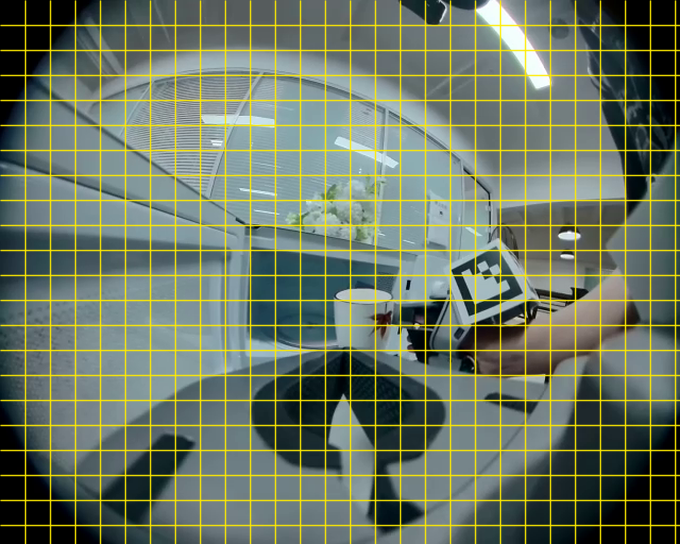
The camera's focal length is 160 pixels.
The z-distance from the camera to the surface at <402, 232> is 116.4cm.
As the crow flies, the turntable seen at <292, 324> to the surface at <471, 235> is 217.0cm.
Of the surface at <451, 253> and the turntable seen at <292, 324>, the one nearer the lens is the turntable seen at <292, 324>.
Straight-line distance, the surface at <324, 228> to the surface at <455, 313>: 21.8cm.
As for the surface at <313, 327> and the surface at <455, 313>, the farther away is the surface at <313, 327>.
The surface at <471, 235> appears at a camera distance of 160.7cm.
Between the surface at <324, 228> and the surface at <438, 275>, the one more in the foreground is the surface at <324, 228>.
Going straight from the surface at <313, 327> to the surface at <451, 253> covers 158.7cm.
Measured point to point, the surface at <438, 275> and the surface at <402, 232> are 93.4cm apart.
